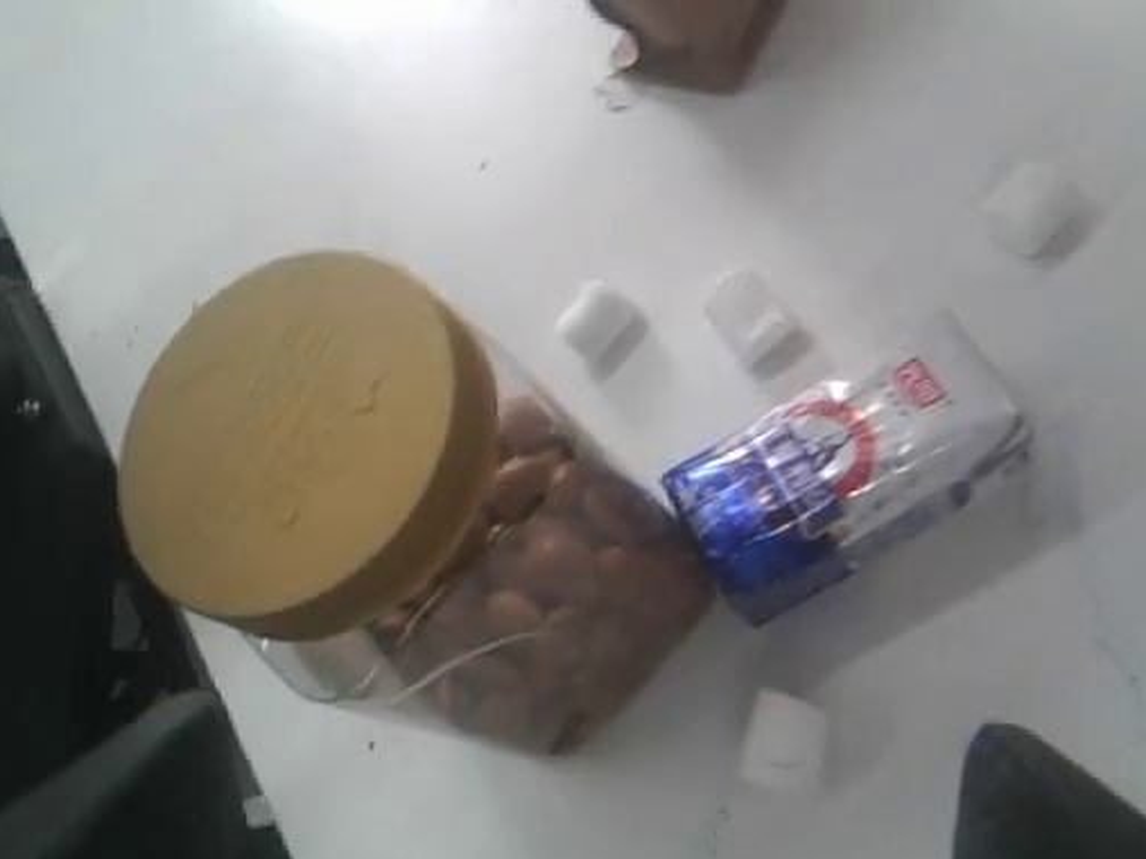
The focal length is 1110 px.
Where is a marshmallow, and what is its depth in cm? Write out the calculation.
Location: (785, 740)
Edge pixels: (776, 789), (793, 696)
Apparent span = √((793 − 776)² + (789 − 696)²) = 95 px
Actual span ≈ 2.8 cm
Distance from the camera = focal length × actual span / apparent span = 1110 × 2.8 / 95 = 32.7 cm
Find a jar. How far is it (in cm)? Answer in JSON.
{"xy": [337, 455], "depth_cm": 24.5}
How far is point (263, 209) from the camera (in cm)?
52.5
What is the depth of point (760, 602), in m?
0.34
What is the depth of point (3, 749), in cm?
46.5
